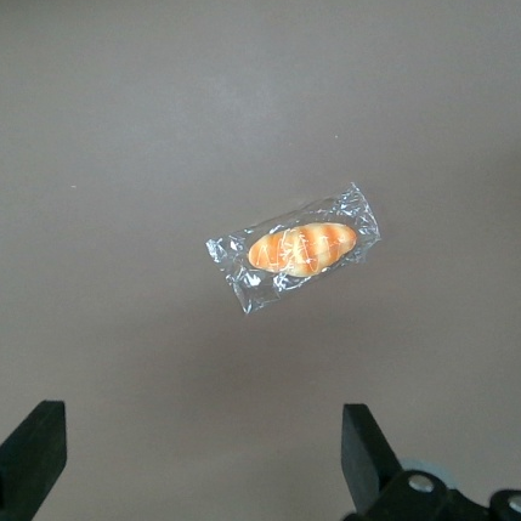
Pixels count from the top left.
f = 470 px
Which way is the wrapped roll from the gripper, left or right? -> right
Compute the distance along the gripper's forward axis from the finger tips to the wrapped roll. -> 42.0 cm
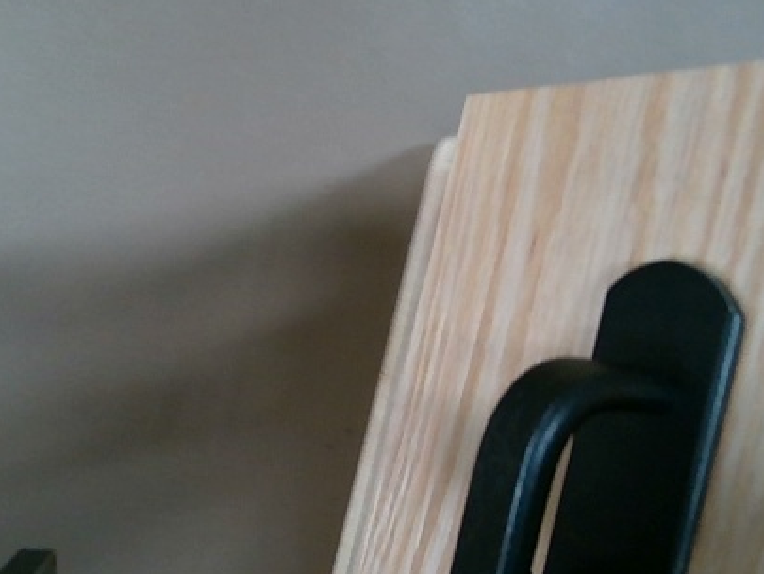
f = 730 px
Which way is the handle bar at column 514, row 529 from the gripper, left or right? -> right
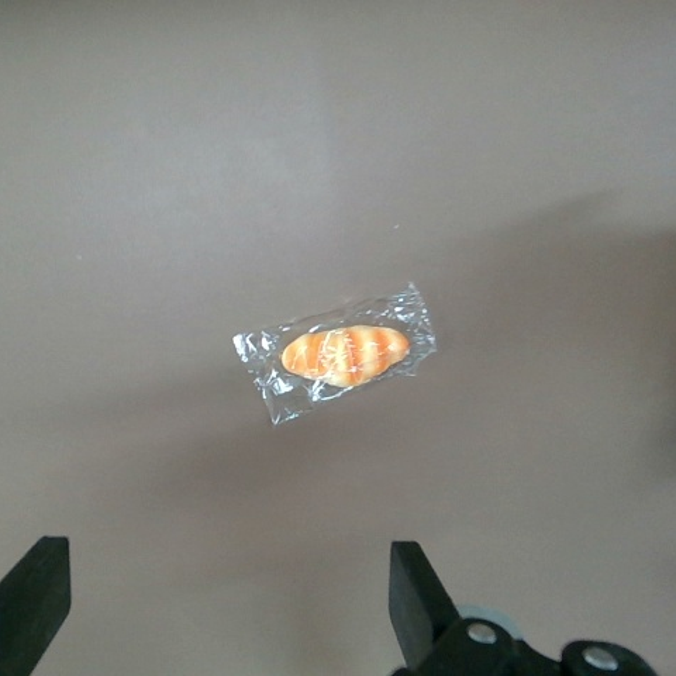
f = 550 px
Which way is the roll from the gripper, left or right? -> right
